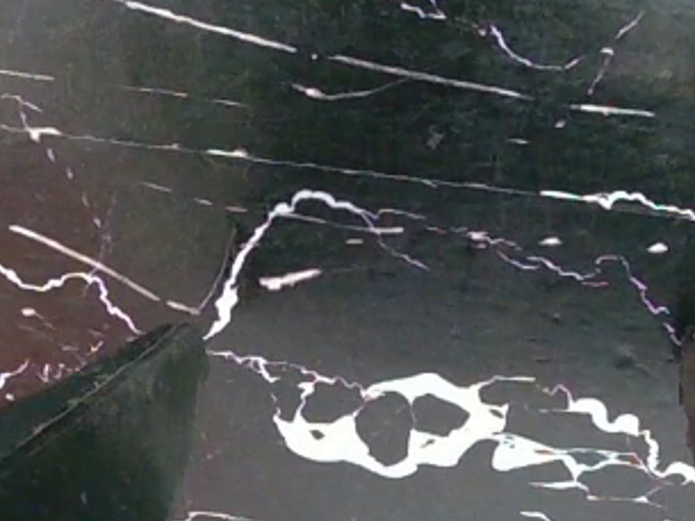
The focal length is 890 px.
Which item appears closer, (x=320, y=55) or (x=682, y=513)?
(x=320, y=55)

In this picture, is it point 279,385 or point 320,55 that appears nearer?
point 320,55

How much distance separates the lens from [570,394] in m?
0.157

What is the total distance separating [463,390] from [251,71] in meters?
0.068

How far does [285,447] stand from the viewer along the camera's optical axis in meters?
0.177

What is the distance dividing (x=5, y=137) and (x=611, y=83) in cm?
10.0

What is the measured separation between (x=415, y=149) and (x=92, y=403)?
0.062 metres

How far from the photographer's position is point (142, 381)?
0.127 metres

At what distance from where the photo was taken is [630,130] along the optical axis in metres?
0.131

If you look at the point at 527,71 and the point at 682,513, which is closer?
the point at 527,71

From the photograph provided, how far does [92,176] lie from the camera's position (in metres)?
0.156

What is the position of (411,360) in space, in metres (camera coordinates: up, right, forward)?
(-0.018, 0.012, 0.161)

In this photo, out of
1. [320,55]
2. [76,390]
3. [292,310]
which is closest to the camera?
[76,390]

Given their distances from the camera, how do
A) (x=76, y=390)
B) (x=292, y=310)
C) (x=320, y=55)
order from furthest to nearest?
(x=292, y=310)
(x=320, y=55)
(x=76, y=390)

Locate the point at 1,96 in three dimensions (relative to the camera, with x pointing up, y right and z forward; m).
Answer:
(0.027, -0.057, 0.152)

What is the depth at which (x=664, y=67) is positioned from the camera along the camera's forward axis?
0.126 metres

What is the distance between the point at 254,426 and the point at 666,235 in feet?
0.284

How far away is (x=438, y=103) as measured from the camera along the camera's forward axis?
0.446 ft

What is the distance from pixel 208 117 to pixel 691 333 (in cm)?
8.7

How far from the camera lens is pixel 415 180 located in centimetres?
14.3

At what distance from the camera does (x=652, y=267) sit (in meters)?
0.141

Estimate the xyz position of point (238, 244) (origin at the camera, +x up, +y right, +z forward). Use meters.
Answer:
(0.003, -0.018, 0.156)

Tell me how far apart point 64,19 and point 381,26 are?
0.165 feet
